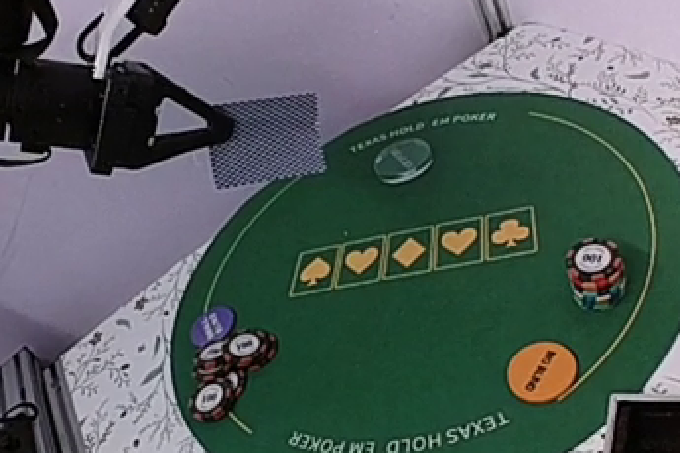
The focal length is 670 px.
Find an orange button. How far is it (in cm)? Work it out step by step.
Pixel: (543, 369)
Opposite edges: (507, 372), (576, 372)
Size in the image = 576 − 507 = 69 px
Physical size ≈ 4.8 cm
Distance = focal length × physical size / size in the image = 670 × 4.8 / 69 = 46.6 cm
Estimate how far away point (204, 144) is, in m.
0.46
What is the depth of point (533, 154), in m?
0.60
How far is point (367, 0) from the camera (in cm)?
74.3
